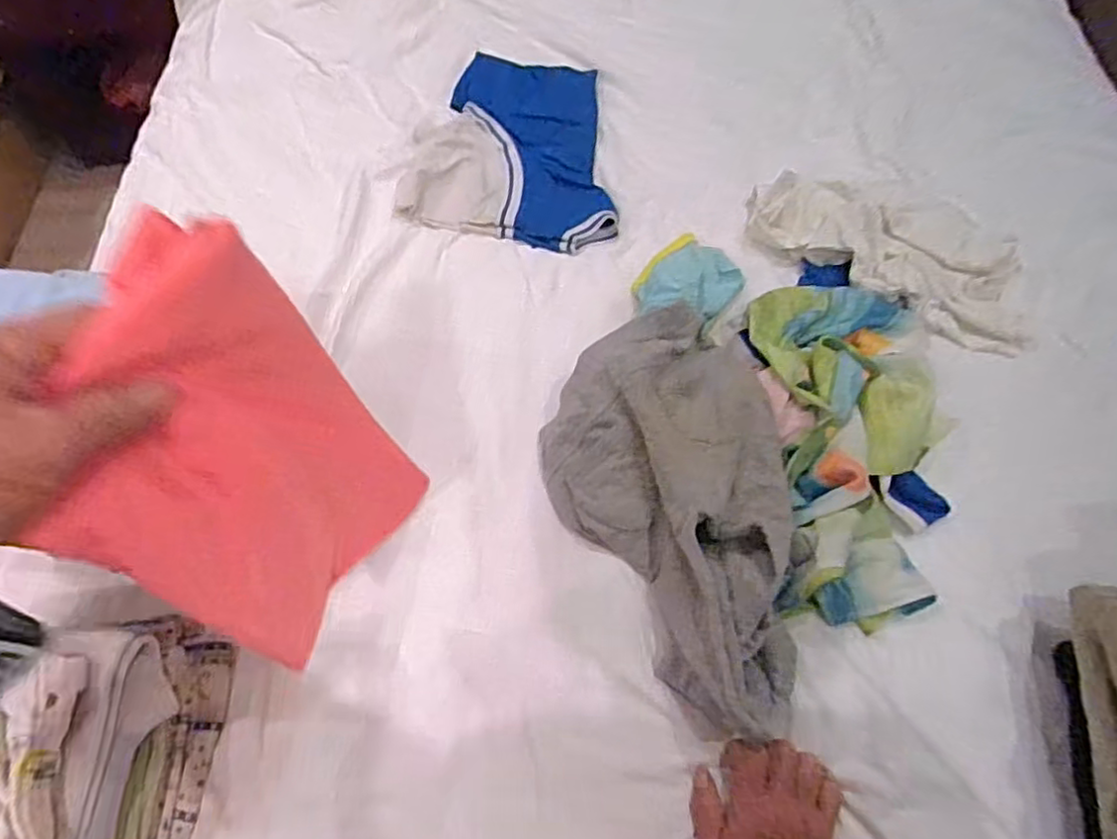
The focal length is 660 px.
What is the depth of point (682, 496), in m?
0.549
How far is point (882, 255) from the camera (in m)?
0.715
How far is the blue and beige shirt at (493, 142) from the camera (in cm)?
88.2
